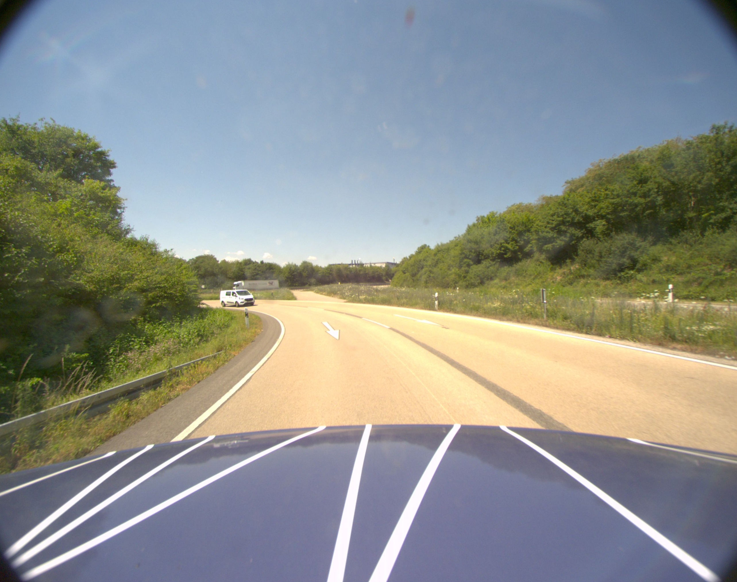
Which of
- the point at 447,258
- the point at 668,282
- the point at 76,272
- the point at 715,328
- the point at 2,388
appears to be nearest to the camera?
the point at 2,388

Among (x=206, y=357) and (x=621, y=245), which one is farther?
(x=621, y=245)

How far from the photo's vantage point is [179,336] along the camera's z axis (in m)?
9.36

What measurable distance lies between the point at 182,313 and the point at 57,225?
16.8 ft

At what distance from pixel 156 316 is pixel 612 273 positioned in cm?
3311

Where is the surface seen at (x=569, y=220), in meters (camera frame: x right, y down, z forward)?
(22.62, -7.85, 29.37)

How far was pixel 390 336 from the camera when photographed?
882cm

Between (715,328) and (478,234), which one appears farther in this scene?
(478,234)

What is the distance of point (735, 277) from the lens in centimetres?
1581

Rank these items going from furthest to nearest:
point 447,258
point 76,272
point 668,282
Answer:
point 447,258
point 668,282
point 76,272

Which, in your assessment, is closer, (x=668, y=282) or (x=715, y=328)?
(x=715, y=328)

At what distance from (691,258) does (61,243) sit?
35159mm

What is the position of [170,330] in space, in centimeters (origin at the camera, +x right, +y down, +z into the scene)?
(-725, 146, 959)

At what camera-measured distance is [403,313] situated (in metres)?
15.6

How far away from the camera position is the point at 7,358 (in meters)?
4.78

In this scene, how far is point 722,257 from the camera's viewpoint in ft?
55.6

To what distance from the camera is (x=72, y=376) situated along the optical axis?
4842 millimetres

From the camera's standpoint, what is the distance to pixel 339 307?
22.2m

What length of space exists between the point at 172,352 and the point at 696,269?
29.8m

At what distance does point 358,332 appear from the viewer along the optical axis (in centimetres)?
1006

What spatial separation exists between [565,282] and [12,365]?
36394 millimetres

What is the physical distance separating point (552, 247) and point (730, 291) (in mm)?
17952

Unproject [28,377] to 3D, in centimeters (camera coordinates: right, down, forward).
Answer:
(-623, 158, 479)
